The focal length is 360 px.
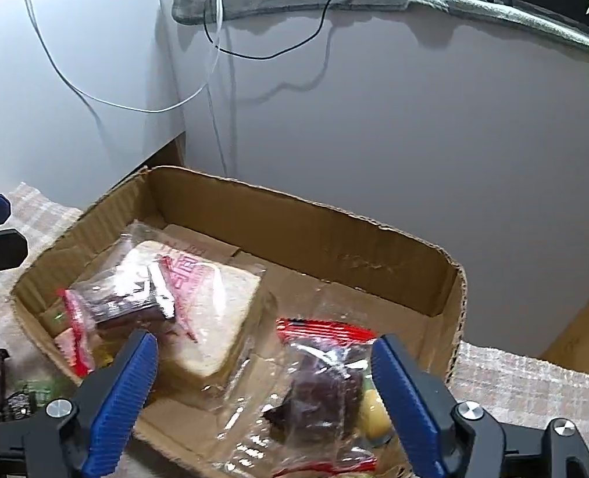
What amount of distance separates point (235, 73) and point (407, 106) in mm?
319

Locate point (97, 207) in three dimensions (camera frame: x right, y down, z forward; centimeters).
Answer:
(-15.2, -2.5, 24.7)

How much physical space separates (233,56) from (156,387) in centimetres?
58.3

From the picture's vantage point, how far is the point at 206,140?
750 mm

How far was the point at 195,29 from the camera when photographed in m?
0.58

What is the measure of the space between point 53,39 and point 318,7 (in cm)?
41.0

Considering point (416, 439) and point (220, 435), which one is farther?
point (220, 435)

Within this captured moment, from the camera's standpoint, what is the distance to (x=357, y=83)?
1.770 ft

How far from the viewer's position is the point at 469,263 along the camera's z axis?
0.66 meters

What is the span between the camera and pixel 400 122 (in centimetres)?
55.1

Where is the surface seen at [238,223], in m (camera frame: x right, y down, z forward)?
(-0.044, -0.012, 0.278)

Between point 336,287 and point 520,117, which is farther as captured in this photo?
point 520,117

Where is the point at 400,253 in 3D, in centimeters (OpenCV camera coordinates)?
(6.9, 0.9, 22.7)

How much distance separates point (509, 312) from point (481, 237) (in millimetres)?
222

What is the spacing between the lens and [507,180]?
1.717 feet

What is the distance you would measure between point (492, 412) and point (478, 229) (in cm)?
48.2

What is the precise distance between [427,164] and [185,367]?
1.723 feet

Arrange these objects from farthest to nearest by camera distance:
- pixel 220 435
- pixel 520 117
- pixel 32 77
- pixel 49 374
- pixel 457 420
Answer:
pixel 520 117 > pixel 32 77 > pixel 49 374 > pixel 220 435 > pixel 457 420

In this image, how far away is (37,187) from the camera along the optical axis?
44.8cm

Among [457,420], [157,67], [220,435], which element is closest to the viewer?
[457,420]

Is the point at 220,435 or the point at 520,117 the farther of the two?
the point at 520,117

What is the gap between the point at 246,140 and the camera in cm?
70.8

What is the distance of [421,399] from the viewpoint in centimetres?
8.0
